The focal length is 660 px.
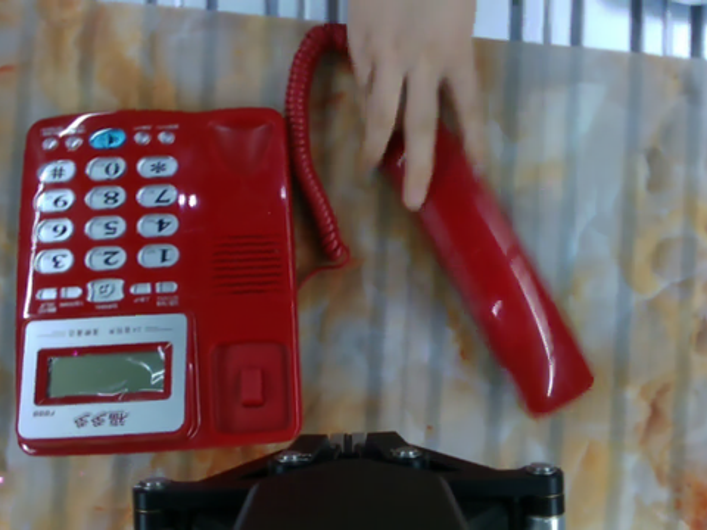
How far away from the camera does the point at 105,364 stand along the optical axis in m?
0.380

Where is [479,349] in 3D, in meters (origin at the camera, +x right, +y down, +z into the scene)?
(0.083, 0.056, 0.439)

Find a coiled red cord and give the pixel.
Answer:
[302, 158]

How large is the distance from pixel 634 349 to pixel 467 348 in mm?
109

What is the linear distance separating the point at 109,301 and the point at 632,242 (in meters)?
0.332

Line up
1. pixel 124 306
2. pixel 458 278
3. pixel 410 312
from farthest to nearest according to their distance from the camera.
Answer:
pixel 410 312, pixel 458 278, pixel 124 306

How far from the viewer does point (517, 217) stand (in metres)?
0.441

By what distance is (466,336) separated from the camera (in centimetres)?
43.9

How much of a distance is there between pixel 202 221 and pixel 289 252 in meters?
0.055

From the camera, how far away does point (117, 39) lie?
44.2cm

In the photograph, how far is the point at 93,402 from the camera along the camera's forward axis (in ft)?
1.227

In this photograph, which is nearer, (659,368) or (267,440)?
(267,440)

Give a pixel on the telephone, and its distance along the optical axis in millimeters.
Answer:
(158, 280), 391 millimeters

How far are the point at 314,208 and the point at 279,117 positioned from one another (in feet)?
0.201

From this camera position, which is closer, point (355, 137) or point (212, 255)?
point (212, 255)

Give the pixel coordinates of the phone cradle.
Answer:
(252, 265)

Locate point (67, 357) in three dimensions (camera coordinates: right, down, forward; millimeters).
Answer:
(-164, 53, 381)

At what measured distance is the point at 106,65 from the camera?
1.450 feet

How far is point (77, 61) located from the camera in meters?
0.442

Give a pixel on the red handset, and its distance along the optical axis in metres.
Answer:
(494, 280), 0.402 metres

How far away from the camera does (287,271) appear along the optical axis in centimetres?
40.0
